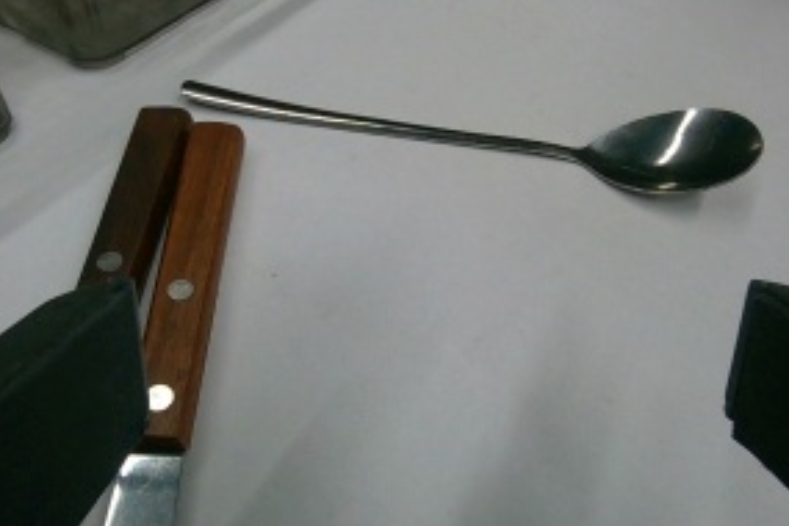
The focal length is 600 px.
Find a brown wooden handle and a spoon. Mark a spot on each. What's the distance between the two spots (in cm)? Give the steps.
Brown wooden handle: at (175, 328), depth ≈ 13.7 cm
Spoon: at (676, 153), depth ≈ 18.8 cm
Gap in the image plane ≈ 14.8 cm
Depth gap = 18.8 - 13.7 = 5.1 cm
Total distance = √(gap in the image plane² + depth gap²) = √(14.8² + 5.1²) = 15.7 cm
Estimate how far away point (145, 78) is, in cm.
20.6
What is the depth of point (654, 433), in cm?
14.4
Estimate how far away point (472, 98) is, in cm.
21.8
